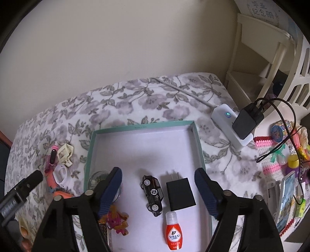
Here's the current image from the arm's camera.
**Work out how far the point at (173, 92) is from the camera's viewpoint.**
roughly 0.334 m

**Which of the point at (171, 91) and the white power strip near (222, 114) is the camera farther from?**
the point at (171, 91)

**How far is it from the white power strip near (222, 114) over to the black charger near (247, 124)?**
roughly 0.079 m

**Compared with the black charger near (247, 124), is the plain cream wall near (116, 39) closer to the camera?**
no

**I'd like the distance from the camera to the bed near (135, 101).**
roughly 0.324 m

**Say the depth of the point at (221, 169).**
roughly 0.213 m

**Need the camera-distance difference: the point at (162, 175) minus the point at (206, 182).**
roughly 0.138 m

